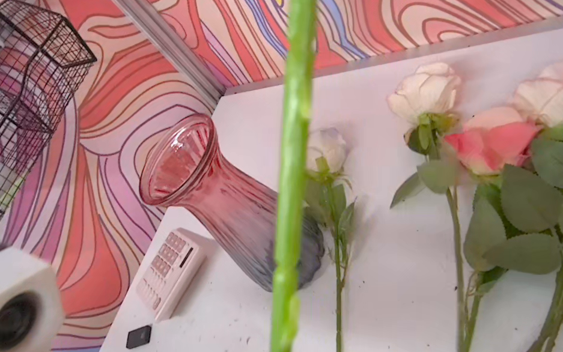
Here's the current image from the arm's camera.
- camera-to-pink vase at (x=216, y=196) distance: 38.3 cm
- farther from camera (the point at (x=475, y=270) vs the point at (x=380, y=62)): the point at (x=380, y=62)
- estimated depth of the point at (x=0, y=63): 57.6 cm
- the point at (x=185, y=346) range from camera: 53.6 cm
- measured depth of the point at (x=505, y=137): 39.3 cm
- depth reading for the point at (x=497, y=340): 35.0 cm
- sensor-to-point at (x=557, y=200) distance: 37.0 cm
- spatial distance the point at (x=497, y=340) to the pink vase at (x=216, y=196): 26.9 cm
